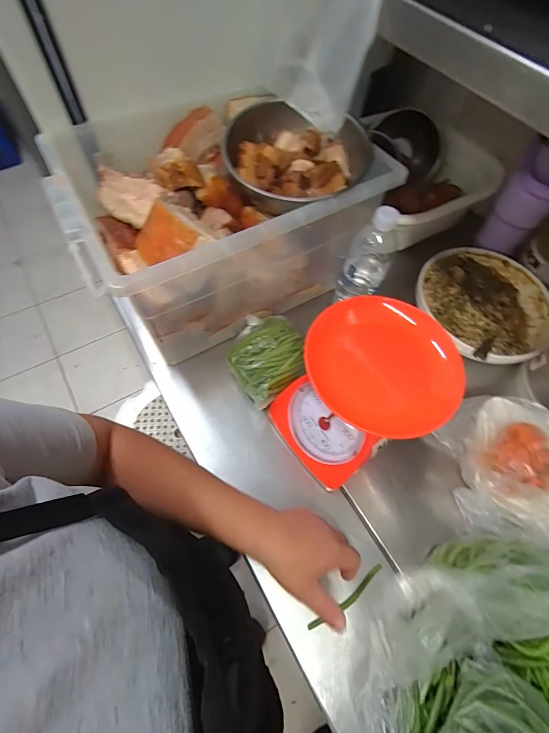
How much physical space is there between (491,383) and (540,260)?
0.730ft

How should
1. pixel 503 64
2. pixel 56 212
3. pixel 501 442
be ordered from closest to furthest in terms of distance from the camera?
1. pixel 503 64
2. pixel 56 212
3. pixel 501 442

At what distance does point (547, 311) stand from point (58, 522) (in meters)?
0.705

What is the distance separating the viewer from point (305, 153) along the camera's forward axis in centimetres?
46.8

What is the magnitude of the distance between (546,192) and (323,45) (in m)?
0.425

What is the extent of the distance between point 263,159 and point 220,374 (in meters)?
0.303

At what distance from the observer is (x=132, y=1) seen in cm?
32.6

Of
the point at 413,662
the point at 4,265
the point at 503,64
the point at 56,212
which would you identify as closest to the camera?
the point at 503,64

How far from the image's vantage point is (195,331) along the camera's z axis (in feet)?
1.582

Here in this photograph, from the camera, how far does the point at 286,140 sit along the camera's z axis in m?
0.469

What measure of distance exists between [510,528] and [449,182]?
2.106 feet

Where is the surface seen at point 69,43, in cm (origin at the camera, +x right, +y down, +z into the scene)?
(-31.3, -49.3, 51.8)

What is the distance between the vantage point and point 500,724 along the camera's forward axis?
0.286m

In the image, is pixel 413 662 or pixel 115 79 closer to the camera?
pixel 413 662

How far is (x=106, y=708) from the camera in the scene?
16.8 cm

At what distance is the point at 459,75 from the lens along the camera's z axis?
0.291 meters

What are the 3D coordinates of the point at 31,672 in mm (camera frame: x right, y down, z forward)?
(-105, 132, 157)

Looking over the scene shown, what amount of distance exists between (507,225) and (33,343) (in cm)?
170.4

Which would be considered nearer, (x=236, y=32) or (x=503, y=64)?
(x=503, y=64)

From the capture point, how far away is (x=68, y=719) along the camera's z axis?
0.157m

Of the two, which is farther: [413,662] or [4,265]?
[4,265]

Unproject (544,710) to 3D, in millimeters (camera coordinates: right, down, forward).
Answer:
(217, 275, 287)

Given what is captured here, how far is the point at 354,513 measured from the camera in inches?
17.50
